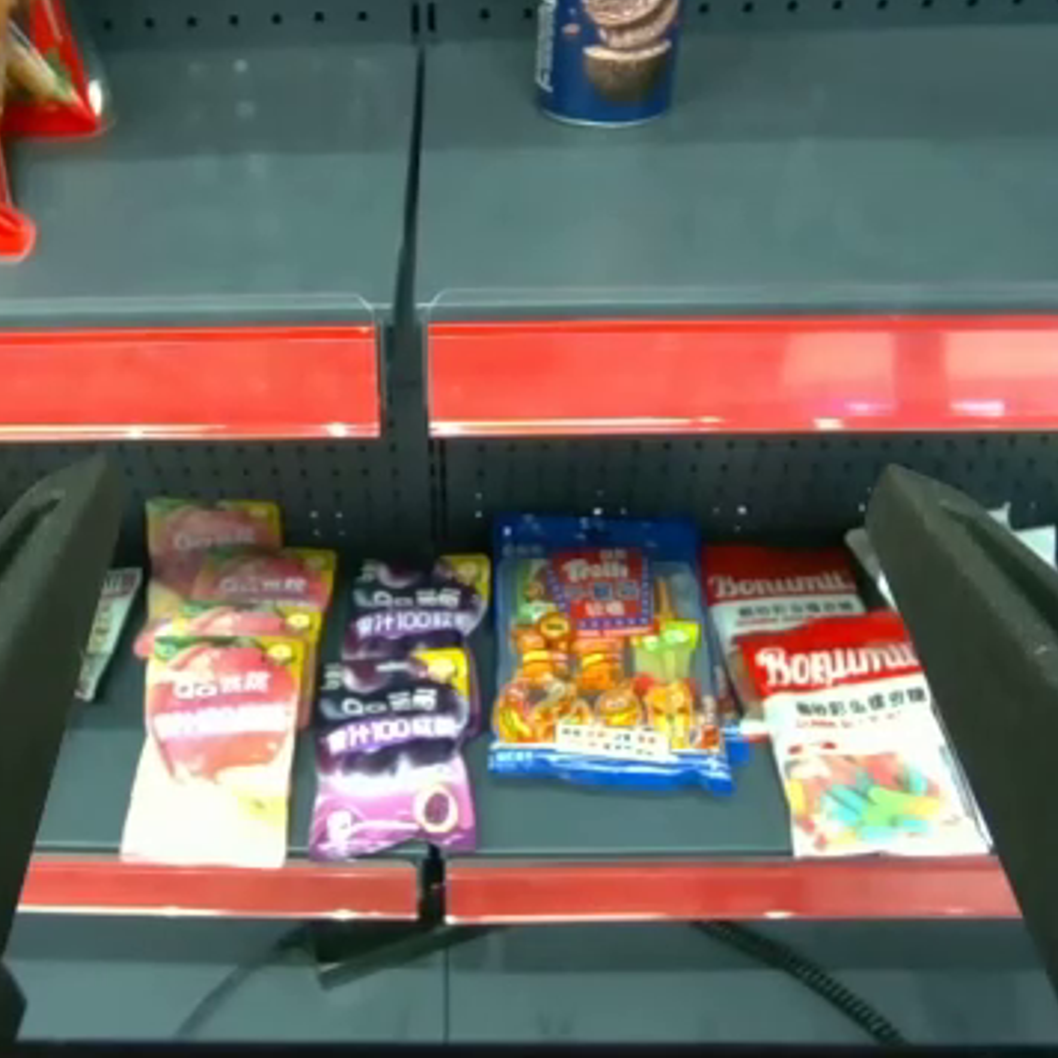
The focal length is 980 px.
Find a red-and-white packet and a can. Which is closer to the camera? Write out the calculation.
Red-and-white packet: at (875, 780), depth: about 63.7 cm
Can: at (616, 87), depth: about 44.6 cm
Depths: 44.6 < 63.7
Answer: can
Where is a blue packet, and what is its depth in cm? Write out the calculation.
Position in the image: (610, 717)
Edge pixels: (500, 650), (708, 655)
Span in the image = sqrt((708 - 500)^2 + (655 - 650)^2) = 208 px
Physical span: about 14.7 cm
Distance = focal length * physical span / span in the image = 980 * 14.7 / 208 = 69.3 cm
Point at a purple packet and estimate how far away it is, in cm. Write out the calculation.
Position in the image: (390, 702)
Edge pixels: (320, 754), (460, 752)
Span in the image = sqrt((460 - 320)^2 + (754 - 752)^2) = 140 px
Physical span: about 9.5 cm
Distance = focal length * physical span / span in the image = 980 * 9.5 / 140 = 66.5 cm
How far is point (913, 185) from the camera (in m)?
0.403
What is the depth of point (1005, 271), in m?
0.347
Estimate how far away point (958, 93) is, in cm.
47.4
